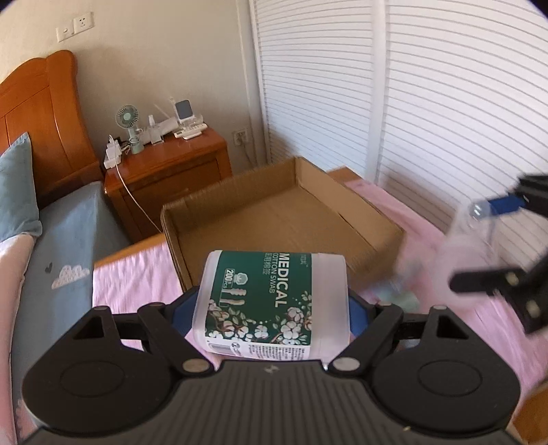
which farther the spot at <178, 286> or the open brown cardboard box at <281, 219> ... open brown cardboard box at <281, 219>
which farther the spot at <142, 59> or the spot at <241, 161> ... spot at <241, 161>
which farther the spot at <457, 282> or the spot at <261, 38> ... spot at <261, 38>
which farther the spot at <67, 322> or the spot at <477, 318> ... spot at <67, 322>
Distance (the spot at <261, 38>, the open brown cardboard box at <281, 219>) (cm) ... 101.3
